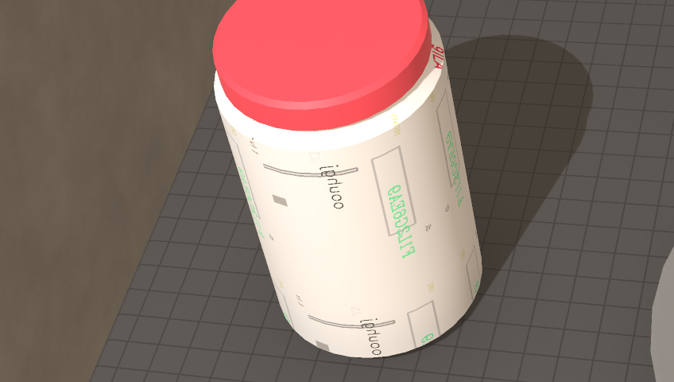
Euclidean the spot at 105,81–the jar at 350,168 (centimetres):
36.3
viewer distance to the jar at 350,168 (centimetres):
66.8
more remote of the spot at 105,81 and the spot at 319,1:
spot at 105,81
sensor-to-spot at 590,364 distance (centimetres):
73.5
